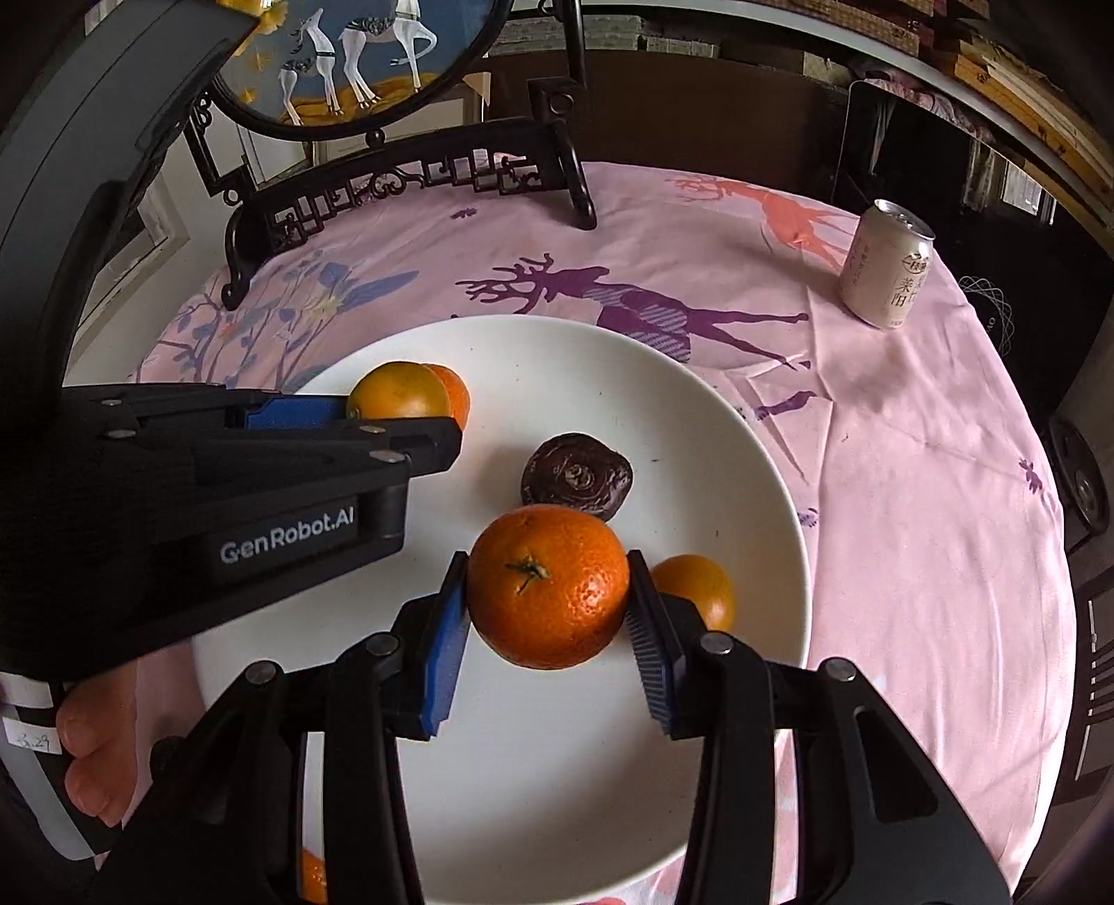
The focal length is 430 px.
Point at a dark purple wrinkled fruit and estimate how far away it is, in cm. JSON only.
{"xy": [574, 473], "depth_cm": 16.3}
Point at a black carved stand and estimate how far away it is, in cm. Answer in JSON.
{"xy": [516, 155], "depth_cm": 33.5}
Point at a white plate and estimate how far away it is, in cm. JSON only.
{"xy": [551, 790], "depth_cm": 11.6}
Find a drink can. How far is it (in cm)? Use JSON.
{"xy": [883, 274], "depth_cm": 21.1}
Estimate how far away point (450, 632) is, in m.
0.083
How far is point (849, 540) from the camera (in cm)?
15.8
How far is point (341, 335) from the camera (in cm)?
26.6
